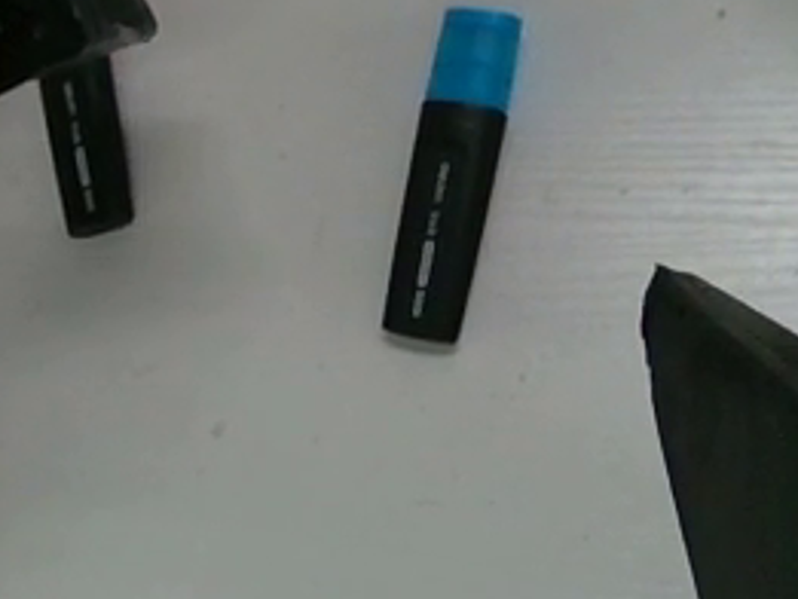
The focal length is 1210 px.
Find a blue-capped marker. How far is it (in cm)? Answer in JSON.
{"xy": [466, 111], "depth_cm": 37.5}
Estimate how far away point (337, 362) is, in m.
0.378
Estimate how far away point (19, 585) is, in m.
0.385
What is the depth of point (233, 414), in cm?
38.3
